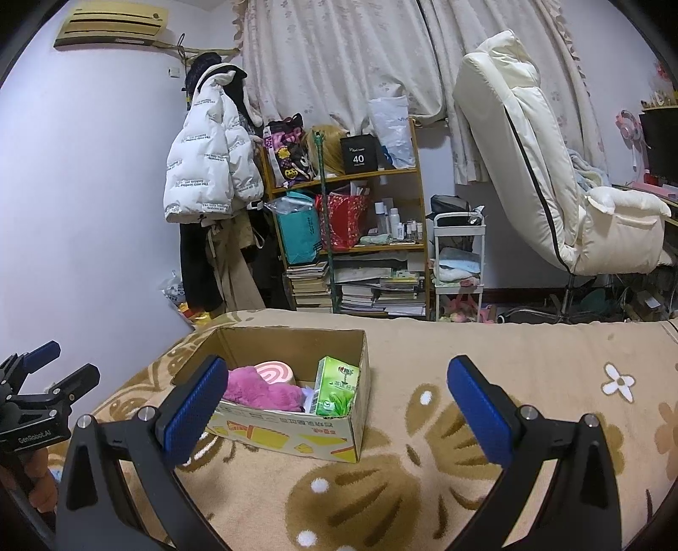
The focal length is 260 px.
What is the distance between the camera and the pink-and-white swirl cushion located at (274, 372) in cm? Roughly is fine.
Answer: 37
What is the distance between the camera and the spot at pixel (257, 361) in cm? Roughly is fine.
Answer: 41
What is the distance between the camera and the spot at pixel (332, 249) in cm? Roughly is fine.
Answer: 115
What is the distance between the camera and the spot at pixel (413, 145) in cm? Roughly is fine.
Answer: 93
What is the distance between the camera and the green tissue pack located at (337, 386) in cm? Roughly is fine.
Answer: 28
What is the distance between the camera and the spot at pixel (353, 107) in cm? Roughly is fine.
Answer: 102
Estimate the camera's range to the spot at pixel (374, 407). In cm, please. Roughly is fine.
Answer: 35
